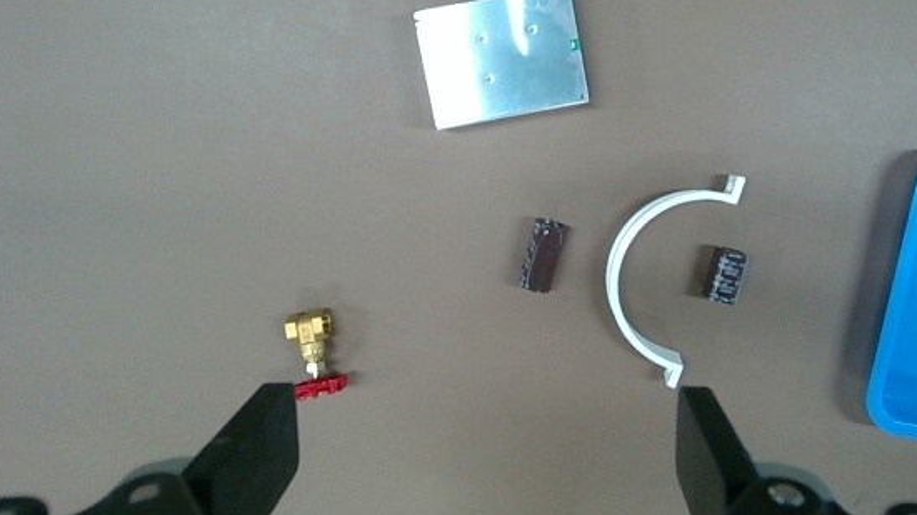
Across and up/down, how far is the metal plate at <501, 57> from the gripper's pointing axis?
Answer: left: 1.2cm and up: 12.8cm
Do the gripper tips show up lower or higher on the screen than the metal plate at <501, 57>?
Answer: lower
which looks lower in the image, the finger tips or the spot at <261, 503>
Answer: the spot at <261, 503>
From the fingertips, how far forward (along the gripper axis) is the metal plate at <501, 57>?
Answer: 38.3cm
